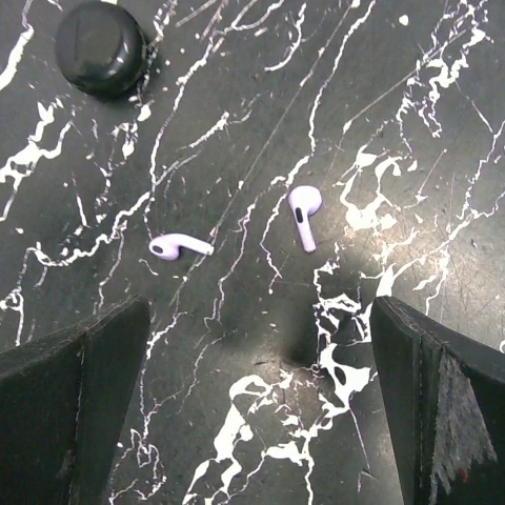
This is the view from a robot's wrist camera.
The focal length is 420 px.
### Scanning this photo from top to bottom, which of the lavender earbud @ (305, 200) or the black puck do you reach last?
The lavender earbud.

### Suppose the robot picks up the black puck, then the lavender earbud @ (305, 200). Which way does its hand move between the picks, right or left?
Right.

### If the black puck were pushed a little toward the left edge of the frame, would it get farther from the centre?
Yes.

### Suppose a haze effect is added that grows stronger toward the top of the picture; which of the lavender earbud @ (305, 200) or the black puck looks hazier?
The black puck.

